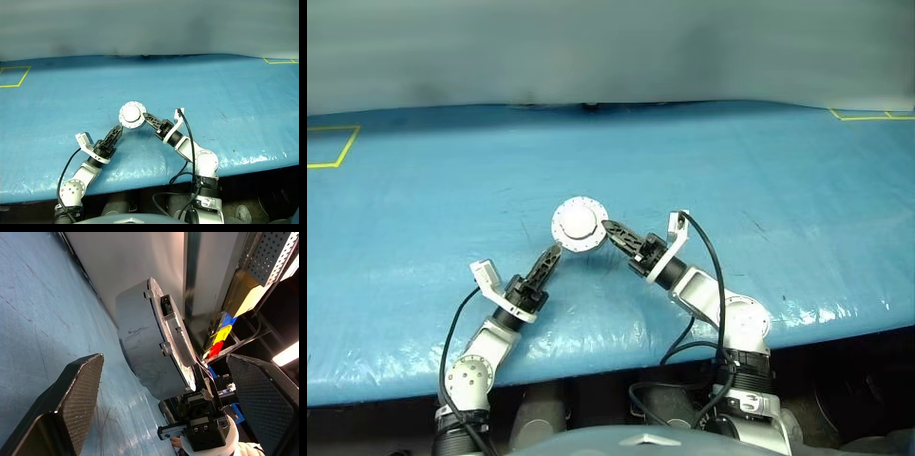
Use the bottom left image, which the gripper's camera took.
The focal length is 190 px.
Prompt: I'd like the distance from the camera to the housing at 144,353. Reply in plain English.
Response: About 9.9 centimetres from the camera.

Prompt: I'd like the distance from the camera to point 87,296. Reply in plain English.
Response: About 48.6 centimetres from the camera.

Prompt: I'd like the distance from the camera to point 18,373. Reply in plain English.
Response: About 11.2 centimetres from the camera.

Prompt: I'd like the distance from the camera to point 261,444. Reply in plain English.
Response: About 7.4 centimetres from the camera.

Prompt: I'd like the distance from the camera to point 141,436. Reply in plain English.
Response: About 31.1 centimetres from the camera.

